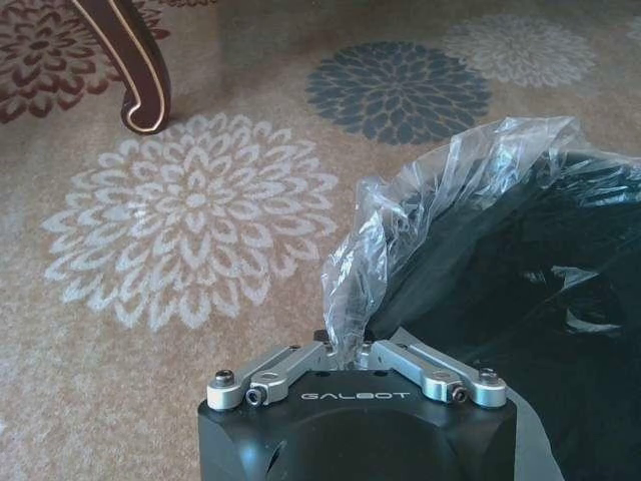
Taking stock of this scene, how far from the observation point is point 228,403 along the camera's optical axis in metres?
0.122

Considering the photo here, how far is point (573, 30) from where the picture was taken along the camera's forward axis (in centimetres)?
94.6

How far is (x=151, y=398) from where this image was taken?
443 mm

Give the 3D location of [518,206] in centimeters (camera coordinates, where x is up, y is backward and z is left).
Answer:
(2.0, -19.8, -9.9)

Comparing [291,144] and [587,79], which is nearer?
[291,144]

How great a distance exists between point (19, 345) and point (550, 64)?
1.080 m

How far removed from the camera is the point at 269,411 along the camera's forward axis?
0.394 ft

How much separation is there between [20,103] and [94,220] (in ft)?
1.290

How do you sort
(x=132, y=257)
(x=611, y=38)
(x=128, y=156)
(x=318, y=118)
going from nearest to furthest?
1. (x=132, y=257)
2. (x=128, y=156)
3. (x=318, y=118)
4. (x=611, y=38)

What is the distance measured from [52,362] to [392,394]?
0.494 meters

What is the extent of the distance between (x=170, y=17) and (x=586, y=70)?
0.986 m

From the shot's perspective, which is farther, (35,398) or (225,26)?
(225,26)

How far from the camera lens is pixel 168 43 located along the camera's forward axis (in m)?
0.916

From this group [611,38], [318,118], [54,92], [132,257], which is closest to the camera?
[132,257]

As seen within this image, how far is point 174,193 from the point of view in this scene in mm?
631

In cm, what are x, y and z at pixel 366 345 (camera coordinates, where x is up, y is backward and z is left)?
(-4.3, -17.0, -1.9)

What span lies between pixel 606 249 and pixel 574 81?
0.787 m

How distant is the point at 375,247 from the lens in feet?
0.562

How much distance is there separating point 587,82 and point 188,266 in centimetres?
86.4

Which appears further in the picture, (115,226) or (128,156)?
(128,156)

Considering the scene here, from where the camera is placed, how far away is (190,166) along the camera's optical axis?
66.9 centimetres

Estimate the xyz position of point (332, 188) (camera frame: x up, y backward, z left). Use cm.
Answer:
(9.2, -63.7, -1.6)

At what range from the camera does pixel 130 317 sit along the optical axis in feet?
1.651
